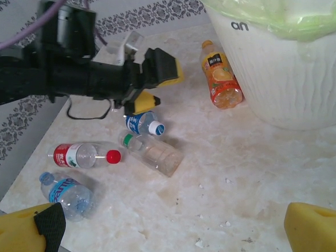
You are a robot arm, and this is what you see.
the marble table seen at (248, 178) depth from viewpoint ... 386 millimetres.
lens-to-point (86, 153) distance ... 545 millimetres.
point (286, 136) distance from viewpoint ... 395 millimetres.
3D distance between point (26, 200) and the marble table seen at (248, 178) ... 601 millimetres.
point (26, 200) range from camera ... 631 millimetres.
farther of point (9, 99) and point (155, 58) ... Point (155, 58).
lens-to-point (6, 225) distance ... 72 millimetres.
